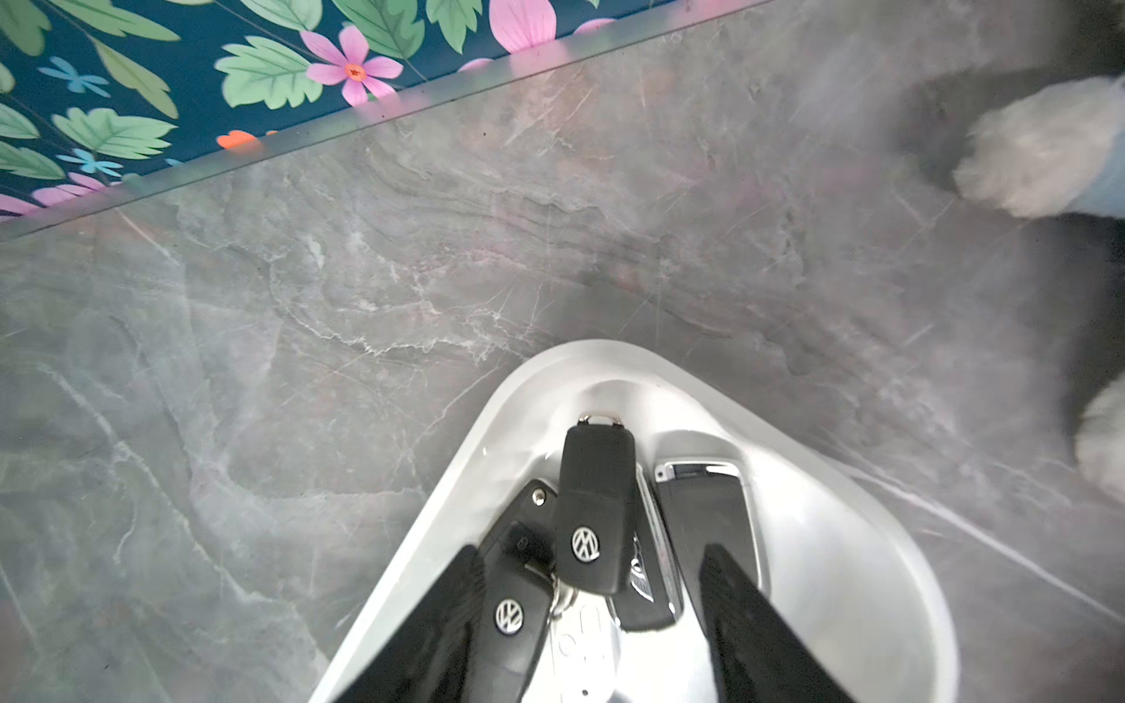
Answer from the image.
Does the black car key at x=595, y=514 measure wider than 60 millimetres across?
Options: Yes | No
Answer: No
